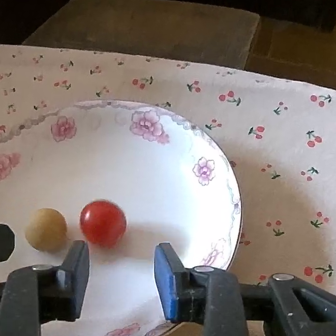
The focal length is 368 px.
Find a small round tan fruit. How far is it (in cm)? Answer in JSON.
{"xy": [45, 227], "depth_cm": 22.1}
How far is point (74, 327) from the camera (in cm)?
18.7
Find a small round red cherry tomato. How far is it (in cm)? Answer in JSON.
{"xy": [102, 223], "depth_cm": 21.2}
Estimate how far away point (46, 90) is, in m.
0.353
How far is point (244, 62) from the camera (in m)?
0.356
